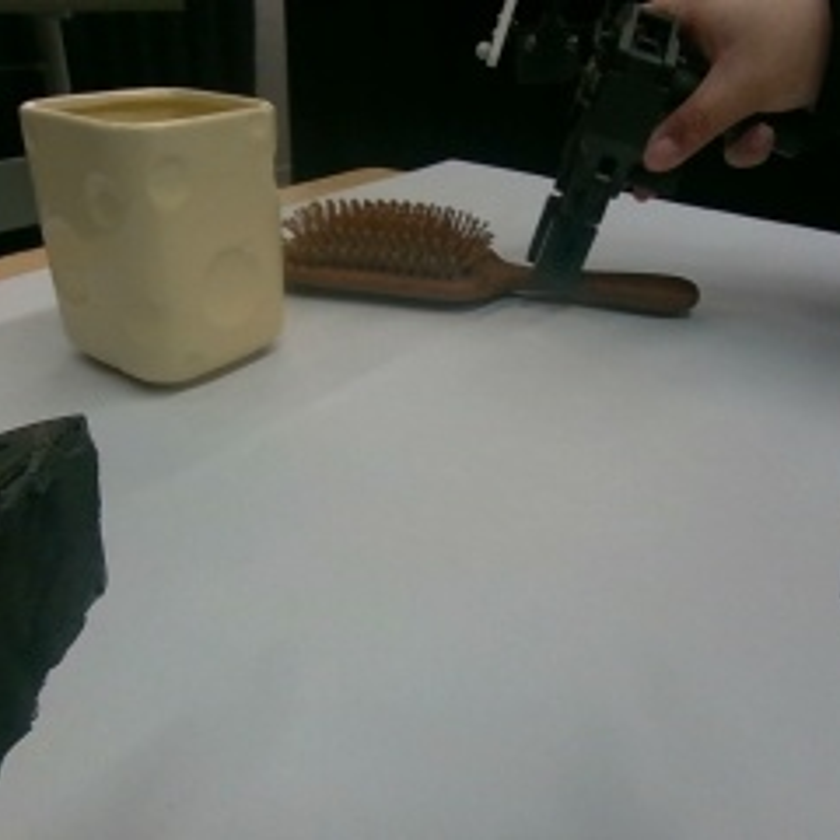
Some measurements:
**Question:** 7cm wide hole, the cup pass or not
**Answer:** No

**Question:** How far are the cup at (152,159) and the hairbrush at (379,250) from each other?
**Answer:** 15.0cm

**Question:** For this photo, is the cup or the hairbrush closer to the camera?
**Answer:** The cup

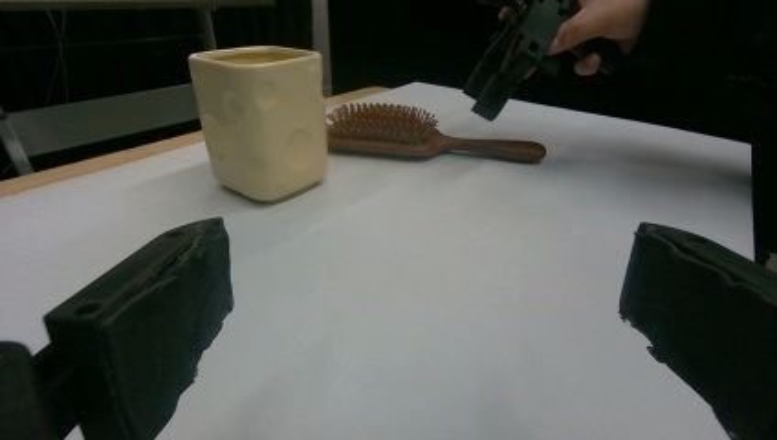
**Question:** How far are the cup at (257,83) and the brush handle at (514,151) from each other?
**Answer:** 26.2cm

**Question:** For this photo, is the hairbrush or the cup closer to the camera?
**Answer:** The cup

